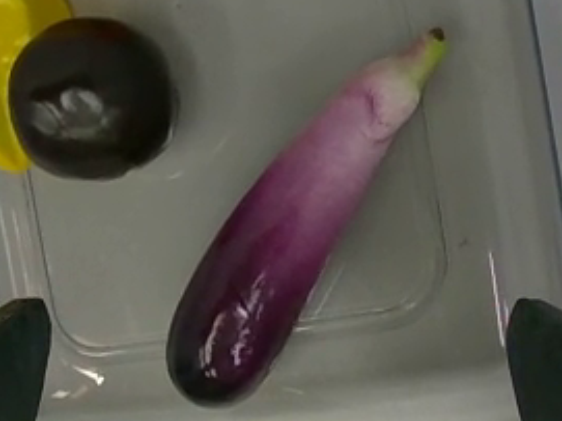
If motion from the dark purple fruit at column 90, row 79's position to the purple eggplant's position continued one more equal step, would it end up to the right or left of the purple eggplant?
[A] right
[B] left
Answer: [A]
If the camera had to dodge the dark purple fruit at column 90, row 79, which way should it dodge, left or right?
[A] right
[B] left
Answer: [A]
